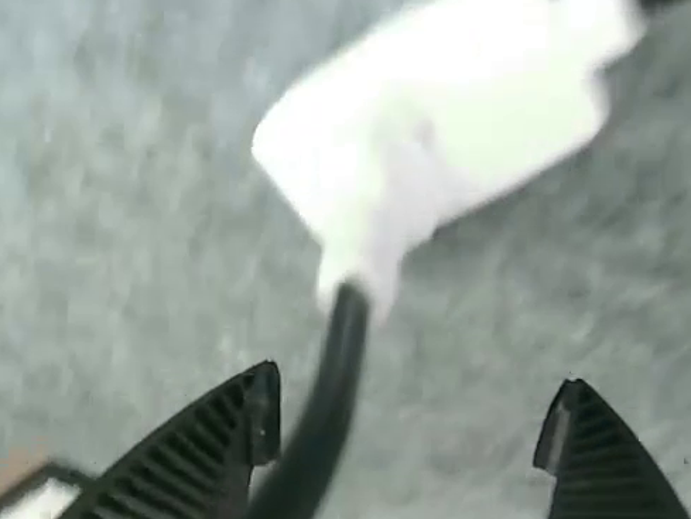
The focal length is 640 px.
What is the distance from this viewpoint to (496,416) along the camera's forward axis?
16.1 cm

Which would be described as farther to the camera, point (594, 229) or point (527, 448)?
point (527, 448)

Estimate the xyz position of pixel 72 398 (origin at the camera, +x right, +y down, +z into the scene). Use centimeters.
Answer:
(-7.8, 4.0, 18.1)

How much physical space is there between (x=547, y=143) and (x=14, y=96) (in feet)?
0.34

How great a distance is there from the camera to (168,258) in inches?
5.78

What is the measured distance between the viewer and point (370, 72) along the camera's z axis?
11.2 centimetres

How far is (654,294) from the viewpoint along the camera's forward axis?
0.439 ft

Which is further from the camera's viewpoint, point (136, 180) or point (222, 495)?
point (136, 180)

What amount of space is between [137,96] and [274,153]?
0.096ft

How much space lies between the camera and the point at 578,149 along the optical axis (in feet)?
0.39

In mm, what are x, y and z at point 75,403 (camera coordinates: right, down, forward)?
(-78, 42, 183)

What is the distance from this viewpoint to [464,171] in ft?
0.39

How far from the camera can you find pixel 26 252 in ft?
0.50

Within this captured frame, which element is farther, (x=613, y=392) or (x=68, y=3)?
(x=613, y=392)

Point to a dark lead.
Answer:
[310,439]

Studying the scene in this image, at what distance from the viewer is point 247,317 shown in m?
0.15

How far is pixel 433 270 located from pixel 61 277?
0.09 meters

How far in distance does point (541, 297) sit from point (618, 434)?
0.126 ft
